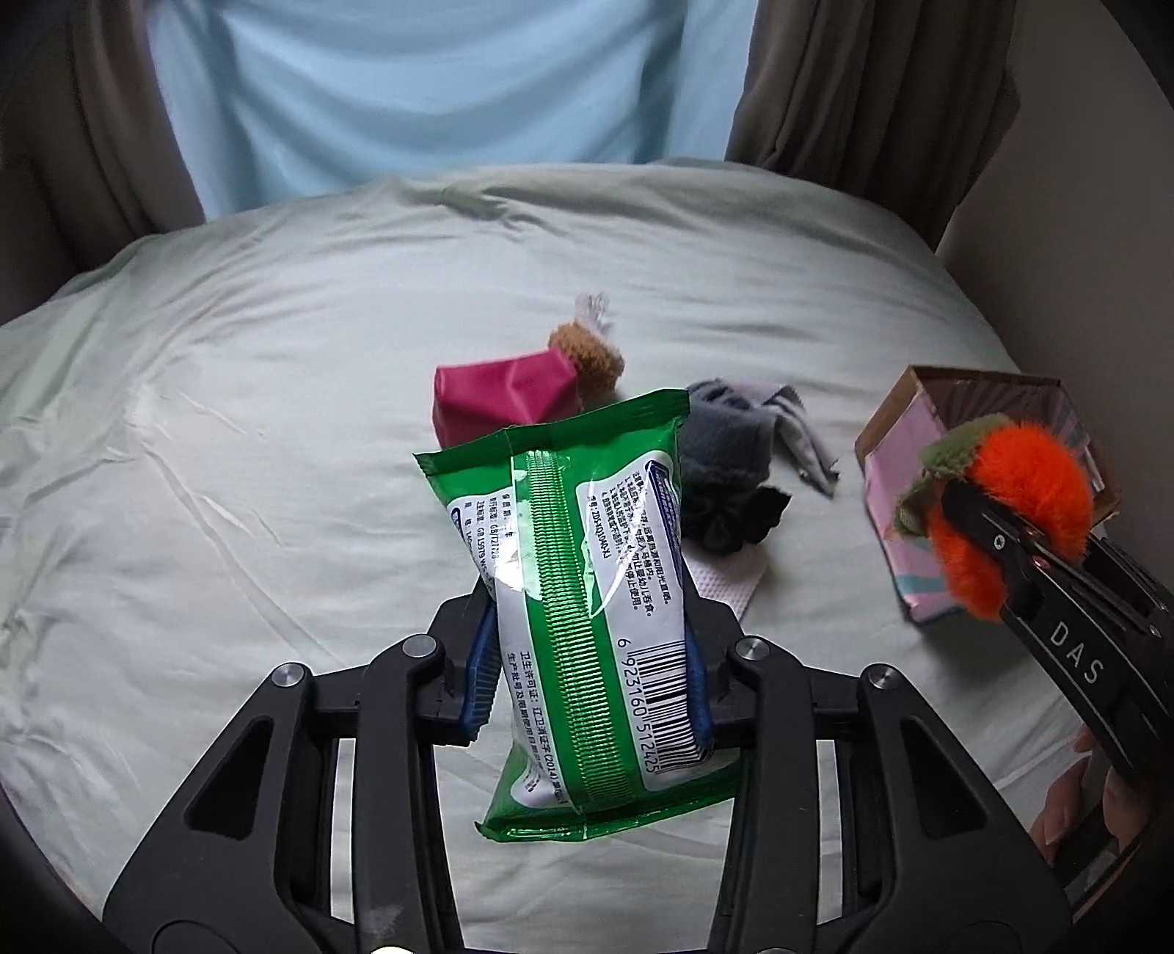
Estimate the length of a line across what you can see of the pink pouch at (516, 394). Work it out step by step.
Actual size ≈ 9.3 cm
Edge pixels: (433, 409), (576, 385)
Size in the image = √((576 - 433)² + (409 - 385)²) = 145 px
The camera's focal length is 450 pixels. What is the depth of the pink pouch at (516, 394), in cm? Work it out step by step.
Depth = focal length × actual size / size in the image = 450 × 9.3 / 145 = 28.9 cm
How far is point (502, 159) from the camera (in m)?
0.786
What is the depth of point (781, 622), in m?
0.265
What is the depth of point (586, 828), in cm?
7.6
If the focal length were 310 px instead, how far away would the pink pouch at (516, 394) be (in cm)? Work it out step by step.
Depth = focal length × actual size / size in the image = 310 × 9.3 / 145 = 19.9 cm
